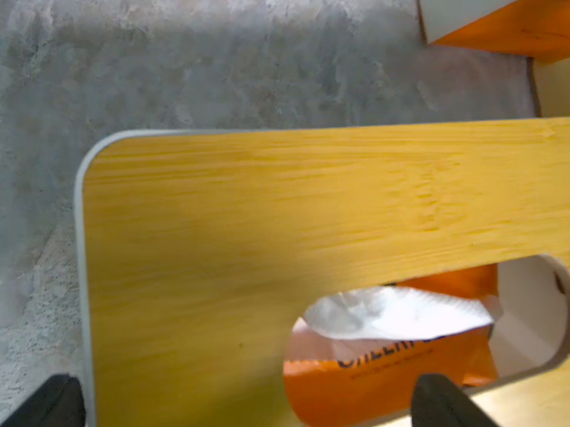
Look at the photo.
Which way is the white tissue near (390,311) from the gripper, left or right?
Right
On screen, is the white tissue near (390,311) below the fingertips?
No
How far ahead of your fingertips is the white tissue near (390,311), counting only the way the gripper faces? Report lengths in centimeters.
3.3 centimeters
